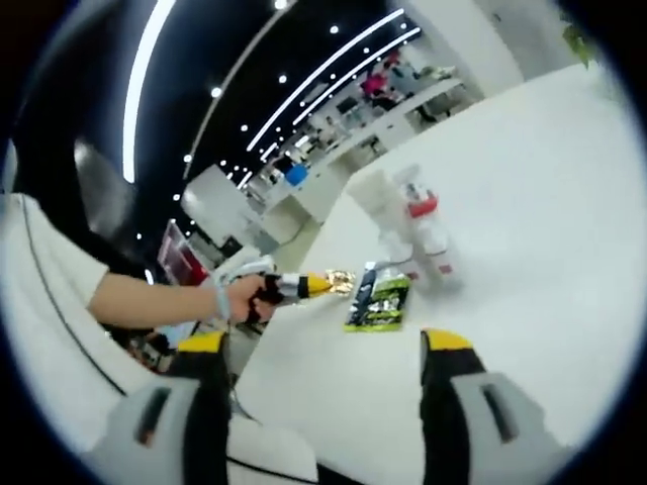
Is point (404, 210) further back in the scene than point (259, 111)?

no

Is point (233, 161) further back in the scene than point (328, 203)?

yes

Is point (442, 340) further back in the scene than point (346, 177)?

no

